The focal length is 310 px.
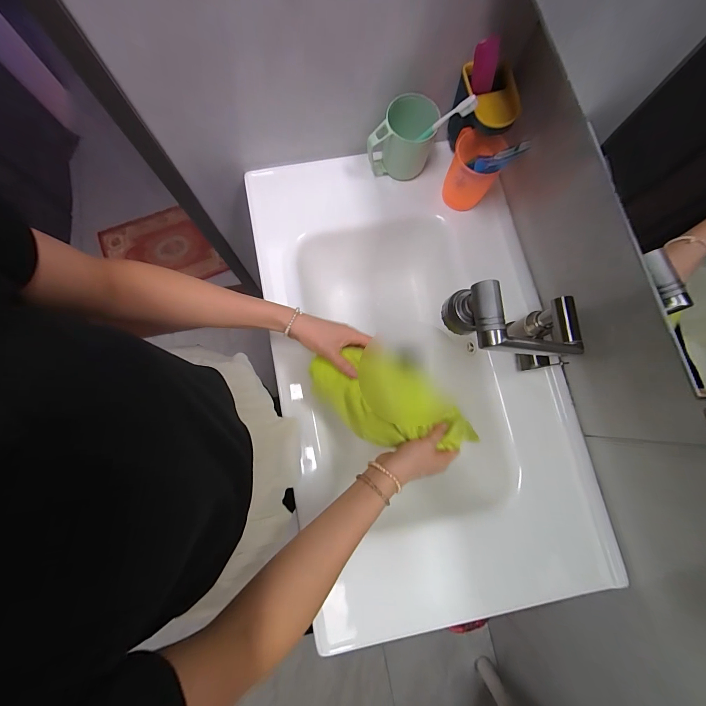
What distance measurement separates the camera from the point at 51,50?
1.24 m

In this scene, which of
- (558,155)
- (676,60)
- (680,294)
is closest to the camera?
(680,294)

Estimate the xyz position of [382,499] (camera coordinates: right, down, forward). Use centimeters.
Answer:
(3.4, 16.6, 35.3)

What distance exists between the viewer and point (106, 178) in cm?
165.4

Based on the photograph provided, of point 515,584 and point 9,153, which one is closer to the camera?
point 515,584

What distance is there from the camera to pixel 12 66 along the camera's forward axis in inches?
49.66

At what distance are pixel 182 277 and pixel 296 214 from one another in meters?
0.33

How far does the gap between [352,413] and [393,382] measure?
0.704ft

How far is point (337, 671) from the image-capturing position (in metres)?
1.30

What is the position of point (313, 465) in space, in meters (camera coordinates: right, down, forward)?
(-0.062, 0.176, 0.489)

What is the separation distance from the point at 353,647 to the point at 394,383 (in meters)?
0.41

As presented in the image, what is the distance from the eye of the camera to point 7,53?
122.3cm

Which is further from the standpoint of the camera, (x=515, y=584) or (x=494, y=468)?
(x=494, y=468)

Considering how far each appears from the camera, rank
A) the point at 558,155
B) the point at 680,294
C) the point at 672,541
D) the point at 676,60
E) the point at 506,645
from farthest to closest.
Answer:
the point at 506,645 > the point at 676,60 > the point at 558,155 > the point at 672,541 > the point at 680,294

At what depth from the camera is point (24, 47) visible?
1.22m

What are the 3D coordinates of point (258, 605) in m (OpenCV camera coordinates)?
(-0.089, 0.236, 0.292)

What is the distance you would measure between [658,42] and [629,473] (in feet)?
2.48

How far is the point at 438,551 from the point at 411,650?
3.746 feet

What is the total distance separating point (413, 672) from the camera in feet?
4.04

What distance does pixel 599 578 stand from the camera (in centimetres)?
46.5

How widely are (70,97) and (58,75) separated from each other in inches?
3.12

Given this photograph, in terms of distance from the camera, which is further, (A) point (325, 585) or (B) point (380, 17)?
(B) point (380, 17)

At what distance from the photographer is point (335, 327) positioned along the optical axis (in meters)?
0.42
